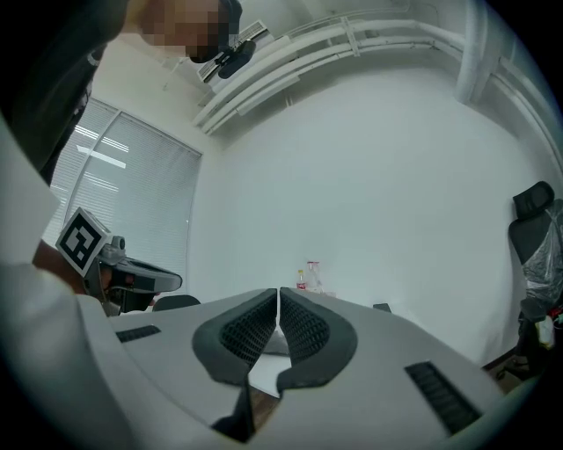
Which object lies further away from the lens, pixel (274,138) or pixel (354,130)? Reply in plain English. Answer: Of pixel (274,138) and pixel (354,130), the one sitting further away is pixel (274,138).
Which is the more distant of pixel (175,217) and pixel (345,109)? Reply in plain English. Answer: Of pixel (175,217) and pixel (345,109), the one sitting further away is pixel (175,217).
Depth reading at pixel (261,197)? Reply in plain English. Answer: The camera is separated from pixel (261,197) by 1102 millimetres.
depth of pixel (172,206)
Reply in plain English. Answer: The distance from the camera to pixel (172,206) is 1102 millimetres.
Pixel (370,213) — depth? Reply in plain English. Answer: In this image, the depth of pixel (370,213) is roughly 662 millimetres.
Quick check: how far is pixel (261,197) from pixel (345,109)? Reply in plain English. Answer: The estimated distance from pixel (345,109) to pixel (261,197) is 1066 millimetres.
